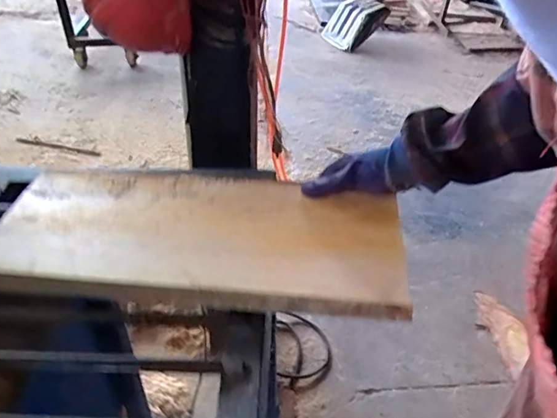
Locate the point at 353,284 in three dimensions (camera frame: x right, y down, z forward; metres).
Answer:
(0.076, 0.076, 0.501)

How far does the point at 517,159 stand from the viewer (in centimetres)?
50.2

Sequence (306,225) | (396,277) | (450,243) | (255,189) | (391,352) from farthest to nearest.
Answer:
(450,243) → (391,352) → (255,189) → (306,225) → (396,277)

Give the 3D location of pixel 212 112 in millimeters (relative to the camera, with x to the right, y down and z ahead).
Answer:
(-136, -197, 1003)

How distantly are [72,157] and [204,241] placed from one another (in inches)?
93.11

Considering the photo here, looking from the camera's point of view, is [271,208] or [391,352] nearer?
[271,208]

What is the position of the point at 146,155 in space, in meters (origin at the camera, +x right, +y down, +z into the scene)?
(-0.703, -0.285, 2.594)

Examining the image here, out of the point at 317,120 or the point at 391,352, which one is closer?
the point at 391,352

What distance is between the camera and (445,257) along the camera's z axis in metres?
1.918

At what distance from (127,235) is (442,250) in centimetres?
160.1

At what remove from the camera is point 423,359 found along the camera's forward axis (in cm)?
152.1

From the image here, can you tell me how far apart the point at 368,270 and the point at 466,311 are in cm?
127.0

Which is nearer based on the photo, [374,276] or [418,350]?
[374,276]

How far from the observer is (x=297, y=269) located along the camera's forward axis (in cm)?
51.6

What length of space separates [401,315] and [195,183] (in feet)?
1.039

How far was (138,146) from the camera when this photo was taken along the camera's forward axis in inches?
104.67

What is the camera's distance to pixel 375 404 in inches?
54.34

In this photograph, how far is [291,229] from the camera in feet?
1.898

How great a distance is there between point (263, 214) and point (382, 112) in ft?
7.946

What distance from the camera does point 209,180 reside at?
656mm

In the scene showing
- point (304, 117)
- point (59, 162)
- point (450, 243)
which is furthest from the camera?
point (304, 117)

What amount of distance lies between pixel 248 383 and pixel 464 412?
1118mm

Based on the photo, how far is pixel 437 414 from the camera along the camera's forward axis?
135.4cm
